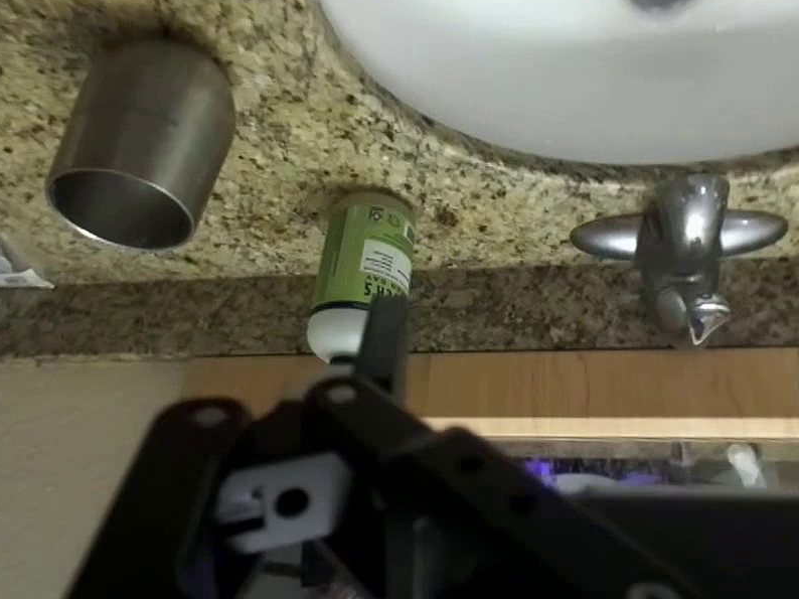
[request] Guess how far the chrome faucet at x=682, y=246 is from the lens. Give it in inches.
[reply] Approximately 18.1 inches
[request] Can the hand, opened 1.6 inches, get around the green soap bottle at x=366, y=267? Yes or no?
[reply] No
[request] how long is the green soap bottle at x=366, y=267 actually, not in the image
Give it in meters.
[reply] Approximately 0.126 meters
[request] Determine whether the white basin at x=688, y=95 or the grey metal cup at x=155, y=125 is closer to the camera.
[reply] The grey metal cup
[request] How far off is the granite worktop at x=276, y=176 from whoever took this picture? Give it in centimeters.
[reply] Approximately 56.2 centimeters
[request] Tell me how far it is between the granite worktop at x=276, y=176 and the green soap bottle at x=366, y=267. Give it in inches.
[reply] Approximately 4.2 inches
